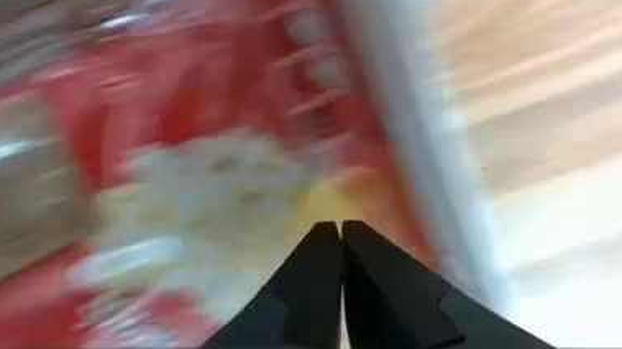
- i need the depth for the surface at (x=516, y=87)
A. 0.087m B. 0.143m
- B.
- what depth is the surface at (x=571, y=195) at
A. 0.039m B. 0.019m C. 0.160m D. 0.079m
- C.
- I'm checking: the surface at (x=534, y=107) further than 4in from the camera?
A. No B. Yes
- B.
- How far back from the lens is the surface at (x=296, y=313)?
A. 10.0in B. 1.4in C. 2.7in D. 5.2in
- C.
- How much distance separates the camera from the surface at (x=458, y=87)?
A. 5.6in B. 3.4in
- A.
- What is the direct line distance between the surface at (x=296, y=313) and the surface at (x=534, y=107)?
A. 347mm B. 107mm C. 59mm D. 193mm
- B.
